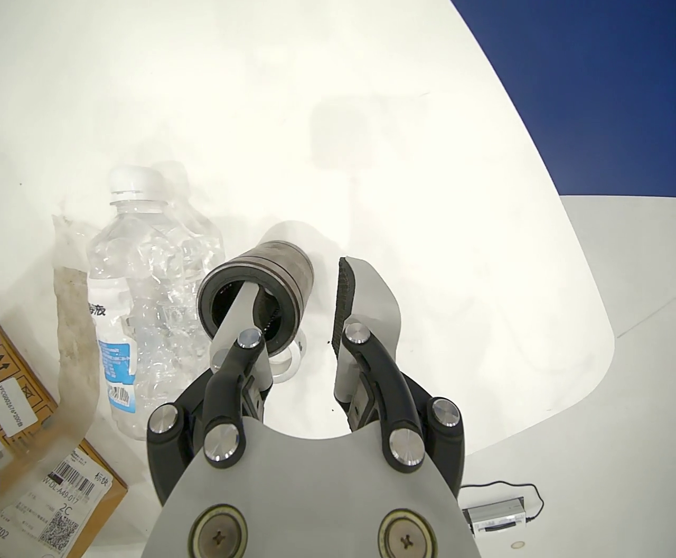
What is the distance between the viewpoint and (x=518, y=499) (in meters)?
0.960

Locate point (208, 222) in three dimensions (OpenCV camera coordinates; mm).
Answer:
(-85, -33, 184)

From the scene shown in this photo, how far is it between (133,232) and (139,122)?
85 mm

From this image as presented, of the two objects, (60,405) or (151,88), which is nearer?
(151,88)

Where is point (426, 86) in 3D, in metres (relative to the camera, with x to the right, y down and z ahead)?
(0.065, -0.117, 0.155)

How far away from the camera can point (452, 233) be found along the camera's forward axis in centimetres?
17.5

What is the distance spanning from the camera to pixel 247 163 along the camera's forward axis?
17.3 centimetres

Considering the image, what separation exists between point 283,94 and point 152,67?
92mm

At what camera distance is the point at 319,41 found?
6.02 inches

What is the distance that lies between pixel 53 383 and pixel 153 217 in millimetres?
240

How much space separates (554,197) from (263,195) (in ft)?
0.672

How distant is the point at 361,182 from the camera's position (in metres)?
0.171

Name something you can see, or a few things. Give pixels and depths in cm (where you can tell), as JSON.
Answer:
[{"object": "table", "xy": [422, 158], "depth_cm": 16.6}, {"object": "small silver ring", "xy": [284, 364]}, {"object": "black cylindrical bearing", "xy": [263, 280]}, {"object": "clear water bottle", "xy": [153, 275]}]

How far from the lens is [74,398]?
9.31 inches

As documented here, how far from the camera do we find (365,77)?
157 millimetres

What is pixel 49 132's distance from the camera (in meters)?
0.176
